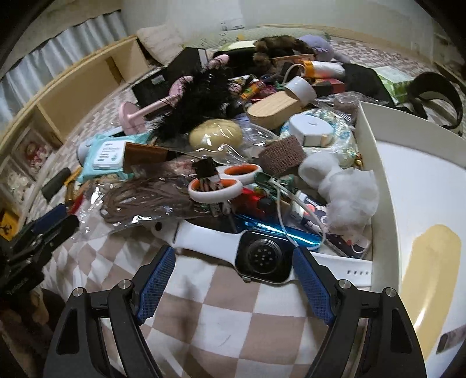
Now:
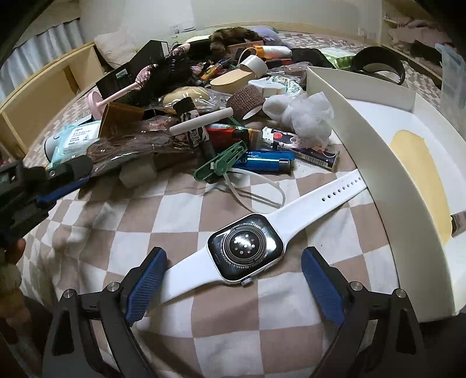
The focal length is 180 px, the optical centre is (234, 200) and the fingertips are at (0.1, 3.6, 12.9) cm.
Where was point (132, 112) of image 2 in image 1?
[152, 153]
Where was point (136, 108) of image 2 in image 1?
[158, 147]
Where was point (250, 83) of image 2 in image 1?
[292, 126]
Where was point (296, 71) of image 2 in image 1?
[347, 106]
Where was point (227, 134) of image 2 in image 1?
[253, 201]
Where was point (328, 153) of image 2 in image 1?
[357, 246]
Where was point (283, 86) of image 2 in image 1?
[331, 128]
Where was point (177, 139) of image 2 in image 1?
[196, 202]
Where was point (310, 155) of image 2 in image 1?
[337, 246]
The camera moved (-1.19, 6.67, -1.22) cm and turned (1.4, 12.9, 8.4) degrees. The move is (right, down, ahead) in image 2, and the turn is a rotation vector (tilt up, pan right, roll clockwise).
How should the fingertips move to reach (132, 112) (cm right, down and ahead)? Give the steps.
Same point in image 1: (152, 153)
Lens distortion: too large to triangulate
Depth ≈ 15.4 cm
Right of the camera ≈ -11.1 cm
Down from the camera ≈ -9.4 cm
Offset = (right, down, depth) − fingertips = (-11.1, -9.4, 15.4) − (0.1, 3.6, 12.9) = (-11.2, -13.0, 2.5) cm
Between the fingers? no
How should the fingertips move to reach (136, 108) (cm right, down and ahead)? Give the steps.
Same point in image 1: (158, 147)
Lens distortion: too large to triangulate
Depth ≈ 15.6 cm
Right of the camera ≈ -10.7 cm
Down from the camera ≈ -10.1 cm
Offset = (right, down, depth) − fingertips = (-10.7, -10.1, 15.6) − (0.1, 3.6, 12.9) = (-10.8, -13.7, 2.7) cm
Between the fingers? no
